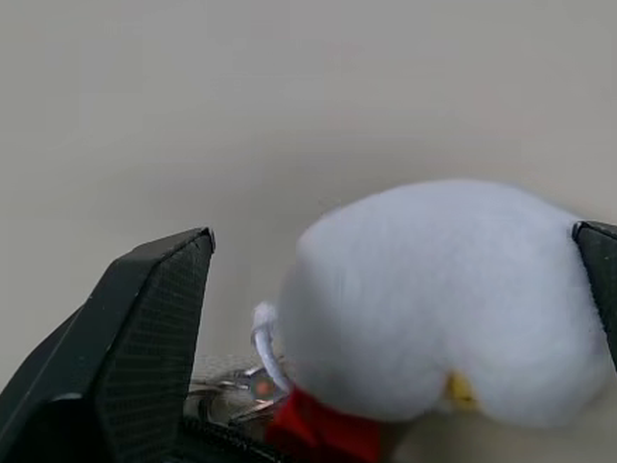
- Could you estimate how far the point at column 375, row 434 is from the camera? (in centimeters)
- about 10.4 centimeters
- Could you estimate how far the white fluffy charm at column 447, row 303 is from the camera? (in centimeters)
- about 9.7 centimeters
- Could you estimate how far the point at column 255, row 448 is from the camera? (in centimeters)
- about 9.6 centimeters
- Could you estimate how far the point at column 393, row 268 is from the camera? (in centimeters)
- about 10.1 centimeters
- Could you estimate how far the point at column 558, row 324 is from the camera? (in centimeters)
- about 9.2 centimeters
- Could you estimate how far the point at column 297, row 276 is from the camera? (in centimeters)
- about 10.5 centimeters
